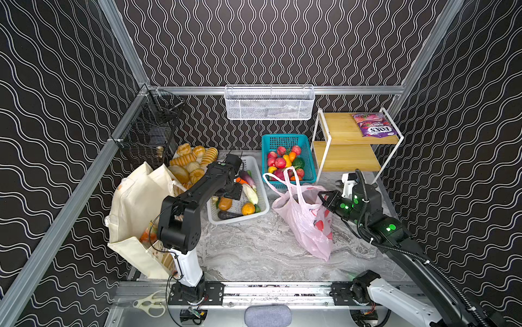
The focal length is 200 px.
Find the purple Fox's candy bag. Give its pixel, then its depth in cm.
(376, 124), 82.2 cm
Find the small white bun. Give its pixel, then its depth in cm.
(191, 166), 109.1 cm
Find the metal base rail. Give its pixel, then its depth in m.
(312, 294), 0.769 m
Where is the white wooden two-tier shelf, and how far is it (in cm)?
(342, 141), 80.5 cm
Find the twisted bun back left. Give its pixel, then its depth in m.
(183, 149), 1.180 m
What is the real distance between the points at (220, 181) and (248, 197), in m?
0.358
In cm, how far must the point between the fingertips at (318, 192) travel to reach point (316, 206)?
6.0
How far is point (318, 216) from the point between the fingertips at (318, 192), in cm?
10.6
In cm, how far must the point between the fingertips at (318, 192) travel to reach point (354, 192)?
19.9
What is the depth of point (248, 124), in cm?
113.4
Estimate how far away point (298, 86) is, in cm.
97.2
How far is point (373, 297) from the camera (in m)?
0.631
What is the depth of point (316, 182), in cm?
100.2
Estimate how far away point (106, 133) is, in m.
0.719
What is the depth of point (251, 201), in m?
0.974
